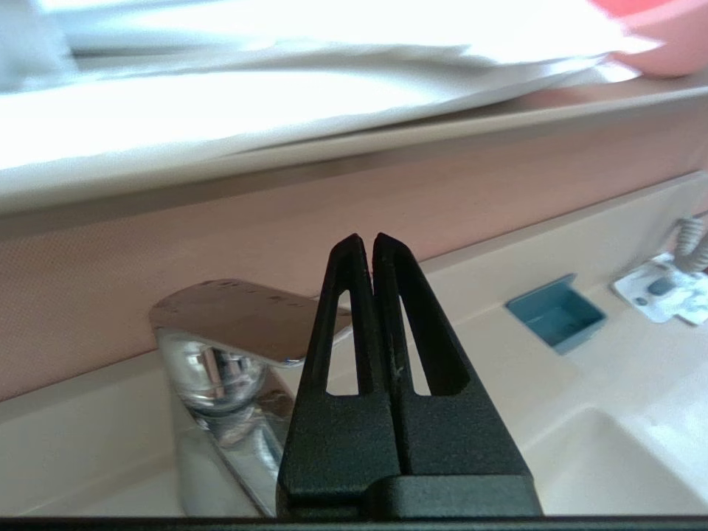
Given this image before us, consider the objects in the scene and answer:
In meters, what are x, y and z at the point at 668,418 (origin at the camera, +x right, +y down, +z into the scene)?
(0.292, 0.143, 0.458)

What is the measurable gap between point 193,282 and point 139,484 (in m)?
0.142

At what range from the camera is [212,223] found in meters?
0.255

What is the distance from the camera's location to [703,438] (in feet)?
1.465

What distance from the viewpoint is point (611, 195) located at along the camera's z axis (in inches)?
19.94

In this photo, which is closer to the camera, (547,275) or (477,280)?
(477,280)

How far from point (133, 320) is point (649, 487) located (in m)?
0.378

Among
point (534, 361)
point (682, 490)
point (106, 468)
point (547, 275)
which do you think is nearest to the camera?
point (106, 468)

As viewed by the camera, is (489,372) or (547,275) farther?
(547,275)

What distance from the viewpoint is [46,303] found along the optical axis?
0.744 feet

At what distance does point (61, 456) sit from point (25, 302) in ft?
0.356

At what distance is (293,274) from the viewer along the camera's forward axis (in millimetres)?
312

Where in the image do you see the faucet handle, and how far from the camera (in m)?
[229, 313], 0.185 m

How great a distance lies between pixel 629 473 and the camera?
0.367 meters

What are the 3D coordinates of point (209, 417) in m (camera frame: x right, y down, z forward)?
(-0.064, 0.067, 0.205)

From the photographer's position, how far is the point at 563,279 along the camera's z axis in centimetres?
51.9

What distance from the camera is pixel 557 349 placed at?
0.476 m

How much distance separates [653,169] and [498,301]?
0.232 meters
